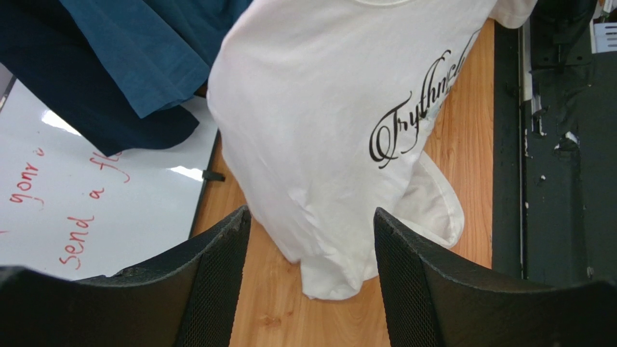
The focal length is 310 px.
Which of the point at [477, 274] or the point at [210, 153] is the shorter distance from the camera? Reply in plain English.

The point at [477, 274] sits closer.

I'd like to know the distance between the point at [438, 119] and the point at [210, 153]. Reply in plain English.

About 37.1cm, straight-line.

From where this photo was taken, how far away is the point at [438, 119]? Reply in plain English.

Maybe 47.1cm.

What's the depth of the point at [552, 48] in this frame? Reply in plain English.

Estimated at 44.9cm.

